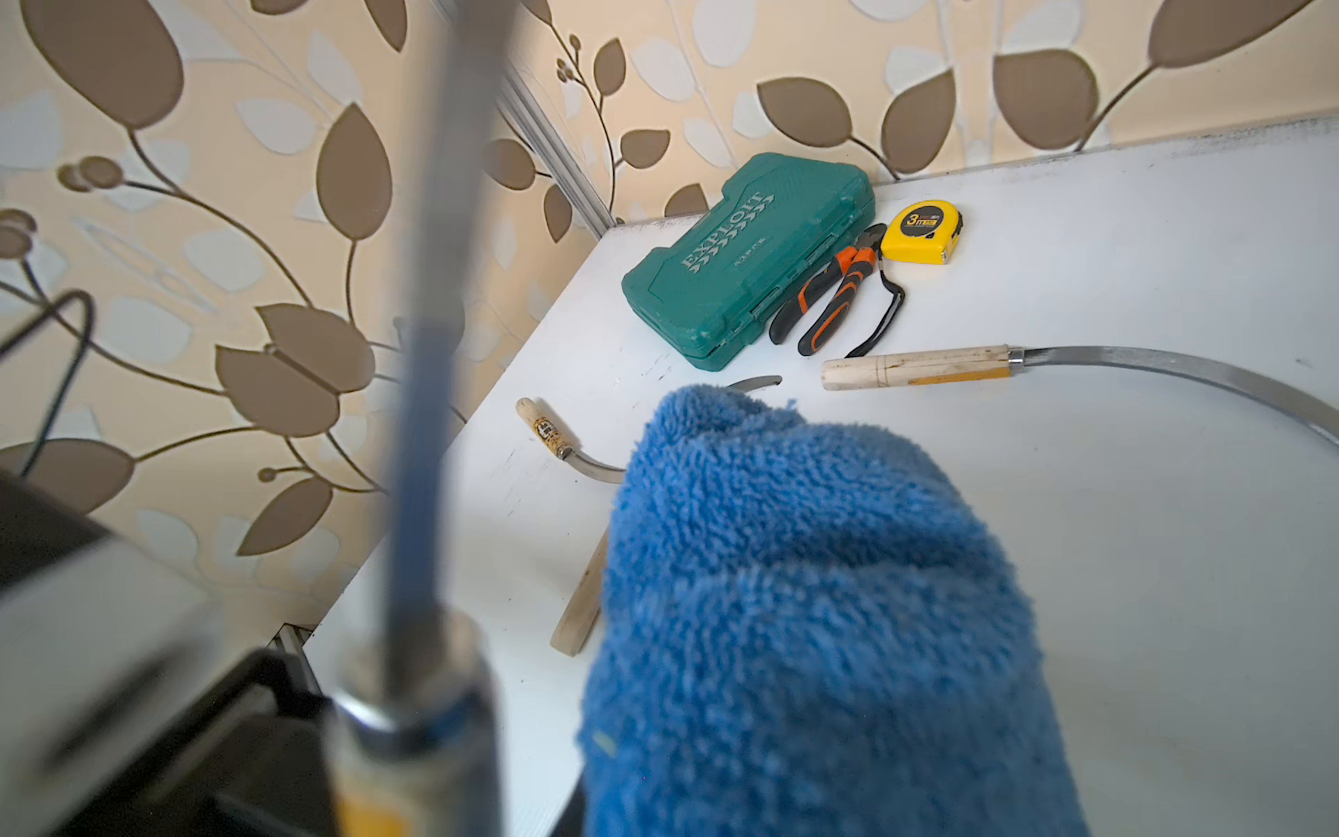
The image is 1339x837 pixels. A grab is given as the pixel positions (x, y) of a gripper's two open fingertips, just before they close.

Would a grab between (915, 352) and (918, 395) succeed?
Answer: Yes

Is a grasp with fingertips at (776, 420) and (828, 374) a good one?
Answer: No

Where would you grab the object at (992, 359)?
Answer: [[914, 339], [921, 409]]

